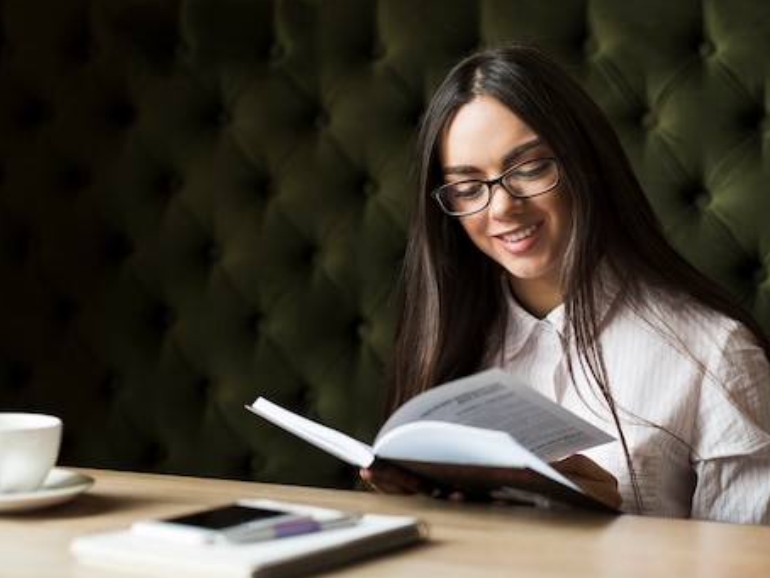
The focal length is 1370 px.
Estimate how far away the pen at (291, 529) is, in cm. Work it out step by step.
Edge pixels: (225, 541), (355, 517)
Real size across the view ≈ 9.6 cm
Size in pixels = sqrt((355 - 225)^2 + (541 - 517)^2) = 132 px
Depth = focal length * real size / size in pixels = 1370 * 9.6 / 132 = 99.6 cm
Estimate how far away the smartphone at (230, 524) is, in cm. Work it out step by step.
Edge pixels: (140, 535), (337, 511)
Real size across the view ≈ 14.5 cm
Size in pixels = sqrt((337 - 140)^2 + (535 - 511)^2) = 198 px
Depth = focal length * real size / size in pixels = 1370 * 14.5 / 198 = 100.3 cm
